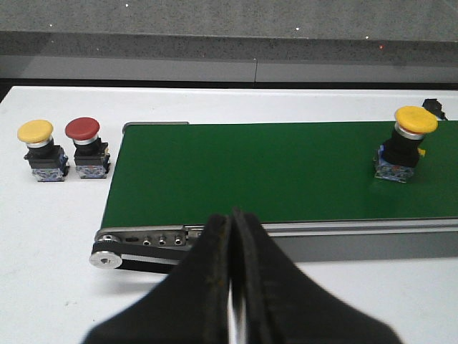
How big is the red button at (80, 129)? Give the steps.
Real size ≈ 3.8 cm
Endpoints: (65, 129), (99, 129)
Size in the image = 99 − 65 = 34 px
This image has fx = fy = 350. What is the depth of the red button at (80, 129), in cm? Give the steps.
Depth = focal length × real size / size in the image = 350 × 3.8 / 34 = 39.1 cm
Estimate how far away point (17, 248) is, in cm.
37.9
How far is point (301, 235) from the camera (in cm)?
34.3
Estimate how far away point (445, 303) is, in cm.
34.9
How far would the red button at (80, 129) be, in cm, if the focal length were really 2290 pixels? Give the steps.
Depth = focal length × real size / size in the image = 2290 × 3.8 / 34 = 255.9 cm
